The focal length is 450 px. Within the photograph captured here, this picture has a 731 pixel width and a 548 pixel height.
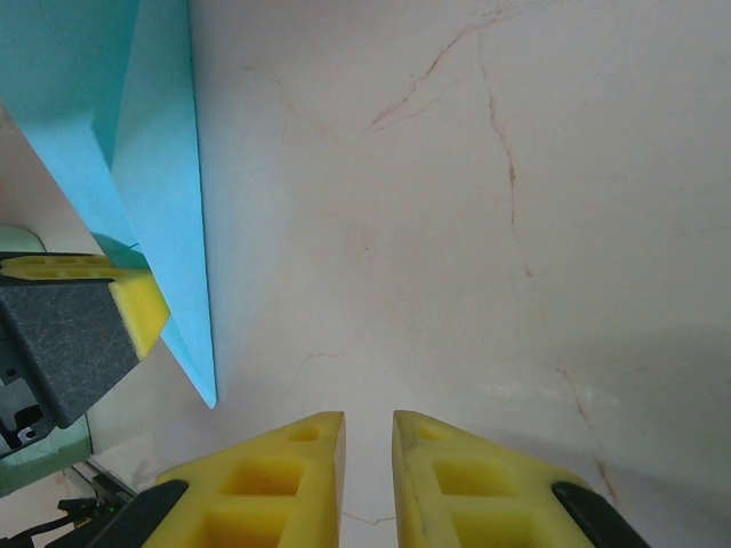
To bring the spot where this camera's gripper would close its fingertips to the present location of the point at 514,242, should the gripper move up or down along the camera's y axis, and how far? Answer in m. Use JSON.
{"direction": "up", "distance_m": 0.041}

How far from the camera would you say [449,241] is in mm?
119

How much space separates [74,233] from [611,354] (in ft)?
1.261

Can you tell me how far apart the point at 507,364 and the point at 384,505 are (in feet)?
0.267

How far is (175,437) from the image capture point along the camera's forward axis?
0.295 m

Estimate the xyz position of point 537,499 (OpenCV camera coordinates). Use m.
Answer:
(0.024, 0.030, 0.060)

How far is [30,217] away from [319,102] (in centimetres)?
44.5

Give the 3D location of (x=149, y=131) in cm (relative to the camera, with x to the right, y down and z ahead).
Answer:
(-8.4, -5.6, 17.5)

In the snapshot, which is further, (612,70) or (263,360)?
(263,360)

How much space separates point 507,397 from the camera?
0.117 metres

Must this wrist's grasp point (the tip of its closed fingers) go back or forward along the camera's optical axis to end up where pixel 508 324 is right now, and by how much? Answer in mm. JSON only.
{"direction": "forward", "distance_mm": 18}

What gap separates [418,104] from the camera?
0.382ft

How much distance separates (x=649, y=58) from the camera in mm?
81

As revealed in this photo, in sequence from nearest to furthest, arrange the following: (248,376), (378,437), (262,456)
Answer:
1. (262,456)
2. (378,437)
3. (248,376)

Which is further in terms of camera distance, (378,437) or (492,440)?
(378,437)

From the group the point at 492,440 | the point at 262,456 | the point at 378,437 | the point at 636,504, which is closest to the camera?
the point at 262,456

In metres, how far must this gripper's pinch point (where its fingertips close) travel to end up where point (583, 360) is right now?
0.051

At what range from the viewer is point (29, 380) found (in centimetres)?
15.9

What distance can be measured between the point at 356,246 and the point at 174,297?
98 millimetres

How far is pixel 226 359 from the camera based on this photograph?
0.722 ft

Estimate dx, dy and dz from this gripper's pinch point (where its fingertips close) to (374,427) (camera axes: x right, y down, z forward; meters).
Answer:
(0.002, 0.020, 0.062)

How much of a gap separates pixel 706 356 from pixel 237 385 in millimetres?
188

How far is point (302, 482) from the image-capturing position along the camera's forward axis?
0.213 feet

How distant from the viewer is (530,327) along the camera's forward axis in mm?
109

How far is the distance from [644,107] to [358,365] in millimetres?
109

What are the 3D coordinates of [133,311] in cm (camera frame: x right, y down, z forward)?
(-9.0, 1.5, 17.5)
